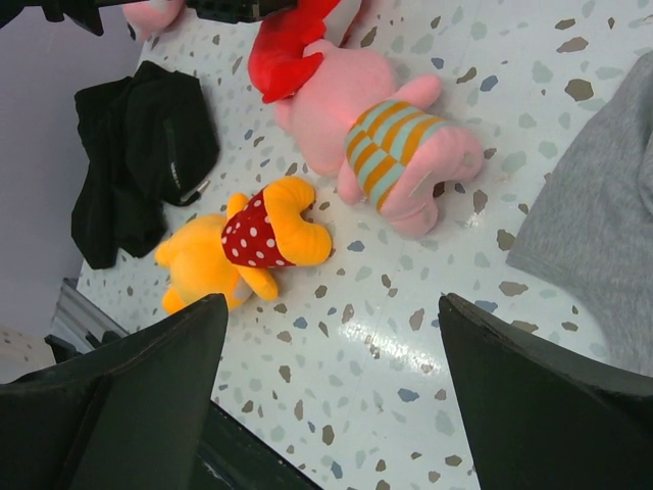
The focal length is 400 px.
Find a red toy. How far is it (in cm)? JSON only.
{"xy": [280, 68], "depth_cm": 35.0}
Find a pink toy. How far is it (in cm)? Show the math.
Pixel: (148, 17)
Edge pixels: (128, 23), (176, 15)
Size in pixels = sqrt((176 - 128)^2 + (23 - 15)^2) = 49 px
Physical size: about 7.7 cm
Depth = focal length * physical size / size in pixels = 400 * 7.7 / 49 = 62.9 cm
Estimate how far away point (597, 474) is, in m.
0.06
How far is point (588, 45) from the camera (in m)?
0.31
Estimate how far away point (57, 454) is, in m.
0.06
